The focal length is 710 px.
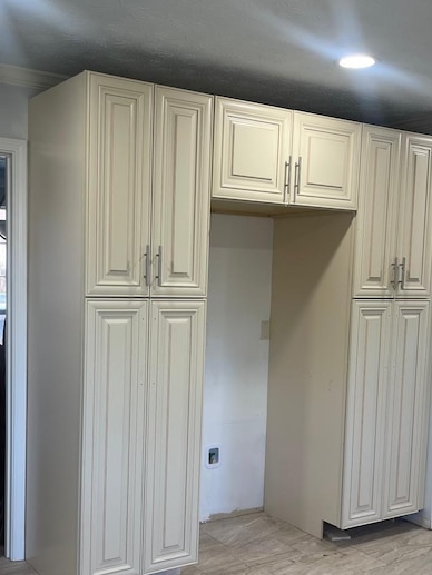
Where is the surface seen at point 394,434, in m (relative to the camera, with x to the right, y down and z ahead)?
(0.99, 0.82, 3.90)

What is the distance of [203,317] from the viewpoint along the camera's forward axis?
10.4 ft

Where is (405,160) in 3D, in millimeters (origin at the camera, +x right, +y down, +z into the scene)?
(1003, -667, 3823)

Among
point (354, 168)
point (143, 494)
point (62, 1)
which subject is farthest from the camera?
point (354, 168)

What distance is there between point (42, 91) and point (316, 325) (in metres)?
1.85

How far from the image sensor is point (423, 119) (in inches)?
163

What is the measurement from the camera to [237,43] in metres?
2.92

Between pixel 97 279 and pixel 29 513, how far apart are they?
130 cm

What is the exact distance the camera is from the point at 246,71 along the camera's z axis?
3.32m

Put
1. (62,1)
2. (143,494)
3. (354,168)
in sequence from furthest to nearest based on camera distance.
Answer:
(354,168), (143,494), (62,1)

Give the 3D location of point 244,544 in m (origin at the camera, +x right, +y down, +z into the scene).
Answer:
(0.15, 1.39, 3.74)

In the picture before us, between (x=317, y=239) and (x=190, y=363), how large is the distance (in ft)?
3.84

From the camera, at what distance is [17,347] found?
3360 mm

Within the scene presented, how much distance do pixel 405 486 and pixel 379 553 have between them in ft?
1.48

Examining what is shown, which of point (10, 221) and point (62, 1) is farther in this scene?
point (10, 221)

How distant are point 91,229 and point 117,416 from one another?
79cm

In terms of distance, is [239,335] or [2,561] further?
[239,335]

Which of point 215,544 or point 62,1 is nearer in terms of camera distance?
point 62,1

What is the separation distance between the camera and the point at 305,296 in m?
3.99

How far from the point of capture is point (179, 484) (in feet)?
10.3

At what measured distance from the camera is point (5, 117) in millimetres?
3296

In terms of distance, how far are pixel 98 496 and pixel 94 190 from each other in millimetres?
1269

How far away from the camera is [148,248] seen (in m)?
3.00
